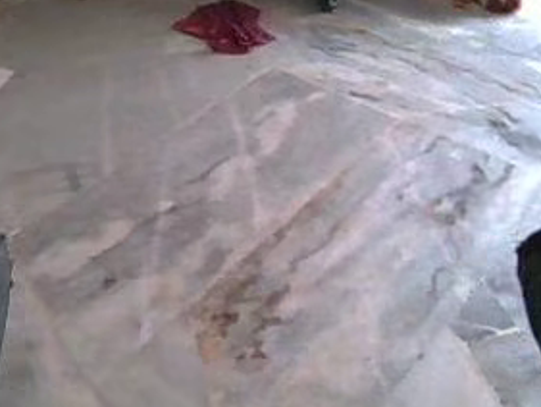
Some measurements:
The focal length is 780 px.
> depth from camera for point (293, 226)
approximately 4.3 feet
> Measure how far point (428, 168) and point (101, 213) are from each other.
approximately 2.0 feet
> Depth-wise, which is further back, point (208, 263) or point (428, 168)?
point (428, 168)
> How far would I have to move to get from point (208, 263) to point (368, 145) in a straight line?
approximately 1.5 feet
> Depth of point (445, 261) from the viewer?
approximately 4.2 feet
> Estimate the camera's range to point (482, 174).
approximately 4.8 feet
